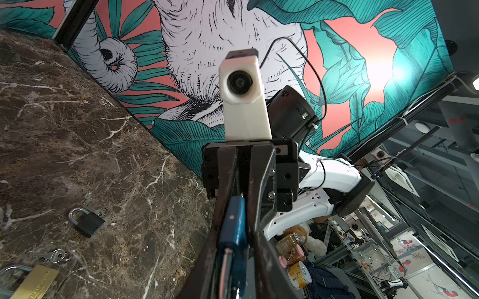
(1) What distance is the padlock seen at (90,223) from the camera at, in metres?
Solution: The camera is 0.284 m from the padlock seen at (90,223).
